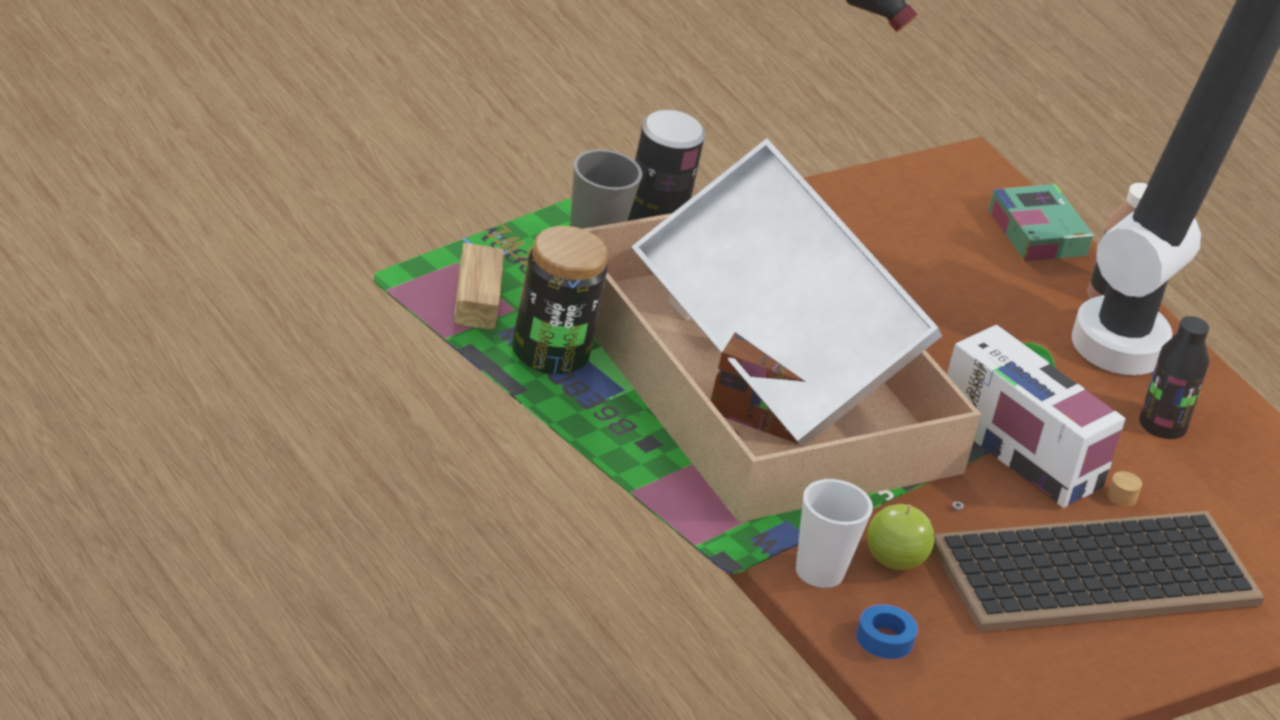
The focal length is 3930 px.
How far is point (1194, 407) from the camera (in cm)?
397.6
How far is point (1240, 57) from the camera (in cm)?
382.5
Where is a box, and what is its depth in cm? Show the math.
Position in the image: (1040, 222)
Opposite edges: (1000, 226), (1081, 219)
Size in the image = √((1081 - 1000)² + (226 - 219)²) = 81 px
Actual size ≈ 8.7 cm
Depth = focal length × actual size / size in the image = 3930 × 8.7 / 81 = 422.1 cm
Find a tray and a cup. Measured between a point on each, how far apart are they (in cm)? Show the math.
Tray: at (787, 290), depth ≈ 386.6 cm
Cup: at (830, 530), depth ≈ 364.9 cm
Offset in the image plane ≈ 22.9 cm
Depth offset = 386.6 - 364.9 = 21.7 cm
Straight-line distance = √(offset in the image plane² + depth offset²) = √(22.9² + 21.7²) = 31.5 cm
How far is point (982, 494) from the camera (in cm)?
385.8
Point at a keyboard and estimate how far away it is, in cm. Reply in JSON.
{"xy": [1094, 570], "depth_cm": 376.9}
